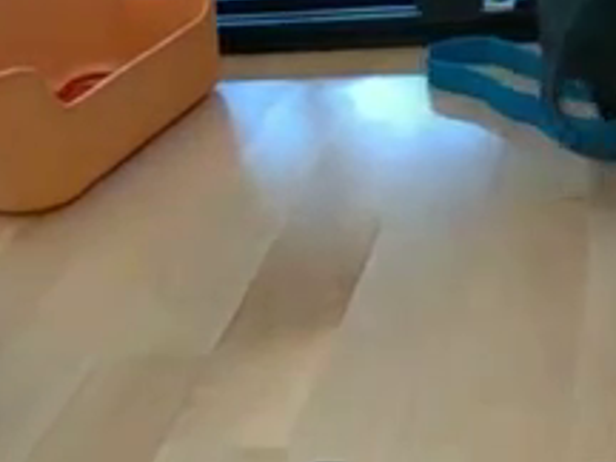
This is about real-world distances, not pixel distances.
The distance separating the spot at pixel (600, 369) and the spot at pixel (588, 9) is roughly 12.8 cm.
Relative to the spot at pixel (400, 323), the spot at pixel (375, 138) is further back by 14.0 cm.
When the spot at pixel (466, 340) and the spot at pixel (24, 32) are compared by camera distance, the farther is the spot at pixel (24, 32).
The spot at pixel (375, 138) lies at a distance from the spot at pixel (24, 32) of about 25.3 cm.
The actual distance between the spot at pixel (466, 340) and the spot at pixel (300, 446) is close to 7.6 cm.
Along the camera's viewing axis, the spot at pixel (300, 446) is 30.6 cm out.
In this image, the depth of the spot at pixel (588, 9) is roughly 33.4 cm.
